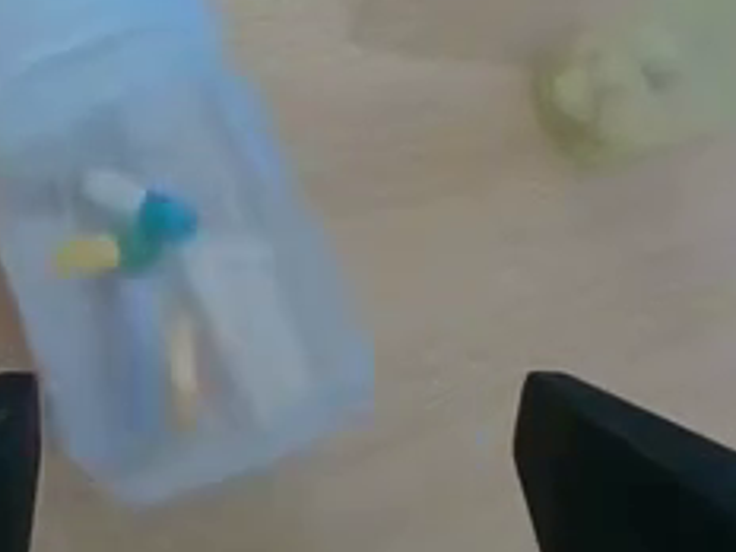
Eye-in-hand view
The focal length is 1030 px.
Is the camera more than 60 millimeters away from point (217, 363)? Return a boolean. true
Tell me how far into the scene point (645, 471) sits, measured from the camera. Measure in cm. Point (645, 471) sits about 8.6 centimeters away.
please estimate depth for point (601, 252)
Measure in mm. 177 millimeters.
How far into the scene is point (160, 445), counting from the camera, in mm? It's 106 millimeters away.
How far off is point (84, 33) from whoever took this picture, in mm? 105 millimeters from the camera.
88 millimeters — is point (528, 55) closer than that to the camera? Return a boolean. false
